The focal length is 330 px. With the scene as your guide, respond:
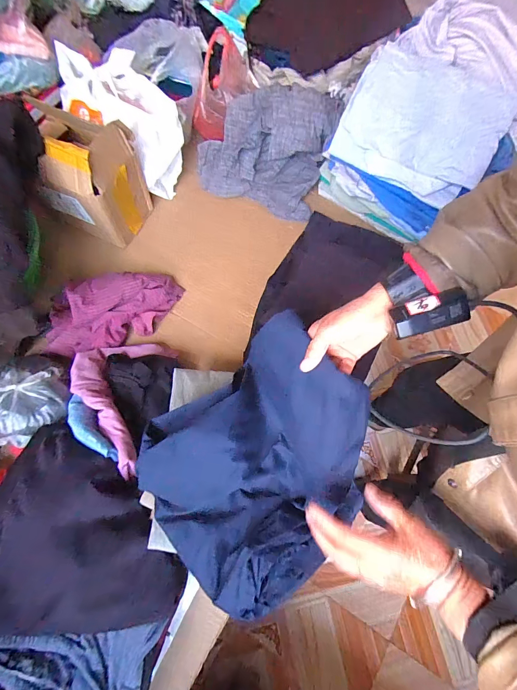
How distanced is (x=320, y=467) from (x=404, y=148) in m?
0.63

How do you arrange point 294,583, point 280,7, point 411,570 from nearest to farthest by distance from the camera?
point 411,570 < point 294,583 < point 280,7

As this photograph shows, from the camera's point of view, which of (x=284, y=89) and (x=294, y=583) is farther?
(x=284, y=89)

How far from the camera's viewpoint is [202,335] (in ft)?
2.32

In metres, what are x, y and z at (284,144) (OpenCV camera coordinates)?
(0.059, -0.450, 0.737)

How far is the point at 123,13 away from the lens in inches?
35.04

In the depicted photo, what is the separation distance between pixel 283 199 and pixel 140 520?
2.413 ft

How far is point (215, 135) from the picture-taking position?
2.652ft

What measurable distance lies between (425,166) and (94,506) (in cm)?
83.9

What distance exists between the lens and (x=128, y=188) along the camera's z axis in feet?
2.24

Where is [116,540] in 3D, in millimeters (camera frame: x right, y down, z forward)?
(-204, 280, 470)

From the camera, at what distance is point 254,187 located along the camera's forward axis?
0.83m

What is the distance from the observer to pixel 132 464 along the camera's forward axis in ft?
1.57

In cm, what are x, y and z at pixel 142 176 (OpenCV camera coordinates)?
(-25.9, -37.7, 73.4)

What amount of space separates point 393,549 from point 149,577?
0.35 m

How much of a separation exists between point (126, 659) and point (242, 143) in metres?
0.98

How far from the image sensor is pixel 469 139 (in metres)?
0.64

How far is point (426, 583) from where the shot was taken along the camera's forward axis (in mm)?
301

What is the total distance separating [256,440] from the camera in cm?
46.6

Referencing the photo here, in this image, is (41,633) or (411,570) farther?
(41,633)

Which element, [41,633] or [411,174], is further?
[411,174]

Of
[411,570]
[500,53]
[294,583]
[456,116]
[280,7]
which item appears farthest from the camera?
[280,7]

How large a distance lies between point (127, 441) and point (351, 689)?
41.46 inches
